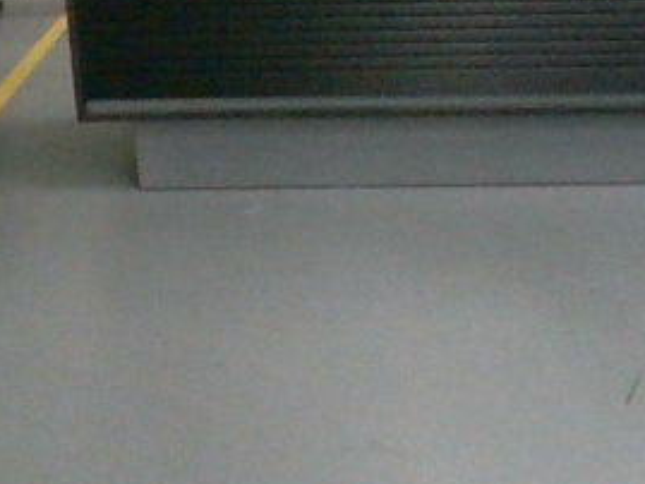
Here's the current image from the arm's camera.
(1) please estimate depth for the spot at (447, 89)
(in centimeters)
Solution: about 173.3 cm
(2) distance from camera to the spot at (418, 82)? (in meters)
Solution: about 1.724 m
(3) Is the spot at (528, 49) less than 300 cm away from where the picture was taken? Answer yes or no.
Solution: yes
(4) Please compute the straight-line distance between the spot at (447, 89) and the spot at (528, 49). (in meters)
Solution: about 0.148 m
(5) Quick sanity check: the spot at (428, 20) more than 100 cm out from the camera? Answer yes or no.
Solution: yes
